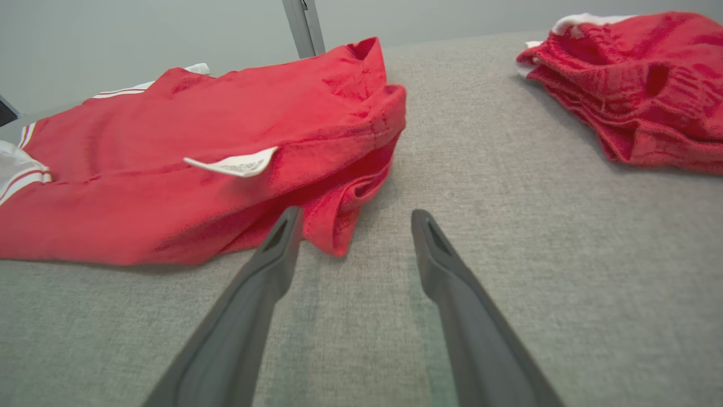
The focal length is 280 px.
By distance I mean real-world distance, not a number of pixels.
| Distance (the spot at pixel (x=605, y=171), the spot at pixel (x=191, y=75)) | 39 centimetres |
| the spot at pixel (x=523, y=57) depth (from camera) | 20 centimetres |
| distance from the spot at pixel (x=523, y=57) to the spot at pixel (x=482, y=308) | 21 centimetres |
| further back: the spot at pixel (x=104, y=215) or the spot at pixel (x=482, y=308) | the spot at pixel (x=104, y=215) |
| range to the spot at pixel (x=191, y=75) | 32 centimetres |
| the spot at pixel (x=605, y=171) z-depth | 14 centimetres |
